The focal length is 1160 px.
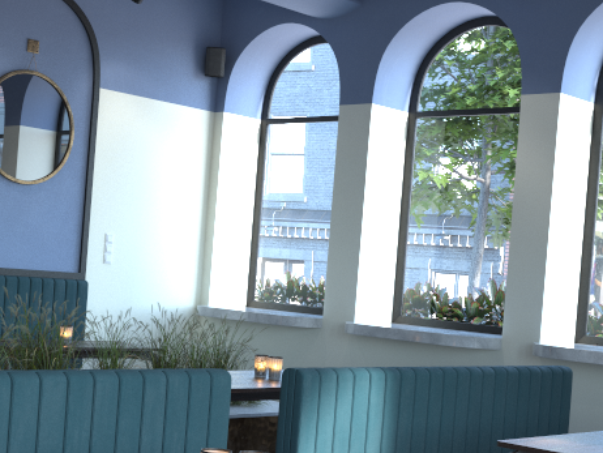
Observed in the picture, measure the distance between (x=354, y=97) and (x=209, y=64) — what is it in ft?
4.90

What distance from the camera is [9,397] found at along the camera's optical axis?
3.56 metres

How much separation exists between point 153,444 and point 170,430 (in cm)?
9

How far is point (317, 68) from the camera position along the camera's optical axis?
10042 mm

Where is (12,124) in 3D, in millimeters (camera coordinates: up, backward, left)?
(758, -8537, 2151)

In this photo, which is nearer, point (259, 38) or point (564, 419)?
point (564, 419)

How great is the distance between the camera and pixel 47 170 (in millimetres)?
8785

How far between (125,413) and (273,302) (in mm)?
6255

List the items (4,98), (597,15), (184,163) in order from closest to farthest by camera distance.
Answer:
1. (597,15)
2. (4,98)
3. (184,163)

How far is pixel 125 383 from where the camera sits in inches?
154

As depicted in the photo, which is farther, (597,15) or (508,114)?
(508,114)

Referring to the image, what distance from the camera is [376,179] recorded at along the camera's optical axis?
29.8 feet

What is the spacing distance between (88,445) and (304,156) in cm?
644

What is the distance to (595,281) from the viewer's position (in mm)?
8186

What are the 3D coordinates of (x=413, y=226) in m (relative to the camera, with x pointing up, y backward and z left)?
(0.00, -9.25, -0.88)

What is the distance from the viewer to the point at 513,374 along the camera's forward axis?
5.81 metres

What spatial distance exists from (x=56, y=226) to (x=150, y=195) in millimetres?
996

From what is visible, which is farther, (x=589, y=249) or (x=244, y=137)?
(x=244, y=137)

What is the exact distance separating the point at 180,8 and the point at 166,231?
6.17ft

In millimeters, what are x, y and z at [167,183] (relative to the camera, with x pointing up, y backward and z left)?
(362, -9733, 1130)

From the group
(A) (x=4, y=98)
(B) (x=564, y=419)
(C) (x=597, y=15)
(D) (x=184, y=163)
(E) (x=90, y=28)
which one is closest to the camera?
(B) (x=564, y=419)

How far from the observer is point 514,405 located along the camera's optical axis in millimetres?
5821

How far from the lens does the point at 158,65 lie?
962 centimetres
